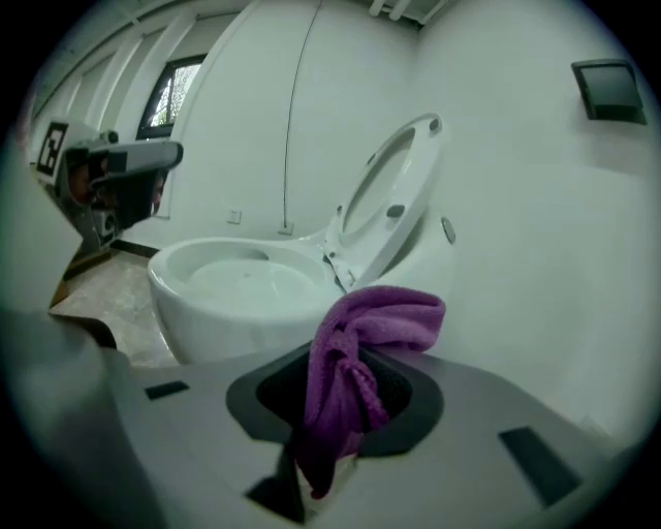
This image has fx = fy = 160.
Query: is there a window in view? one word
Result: Yes
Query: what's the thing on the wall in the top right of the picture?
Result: It's a dark, boxy fixture mounted on the white wall.
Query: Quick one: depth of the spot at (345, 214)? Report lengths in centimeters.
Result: 44.5 cm
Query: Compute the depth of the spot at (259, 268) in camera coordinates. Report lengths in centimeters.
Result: 47.2 cm
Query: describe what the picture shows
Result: A fisheye view of a white-walled room with a toilet, and a cloth held in the gripper in front of it.
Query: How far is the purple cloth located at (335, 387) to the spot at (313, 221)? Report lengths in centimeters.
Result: 95.5 cm
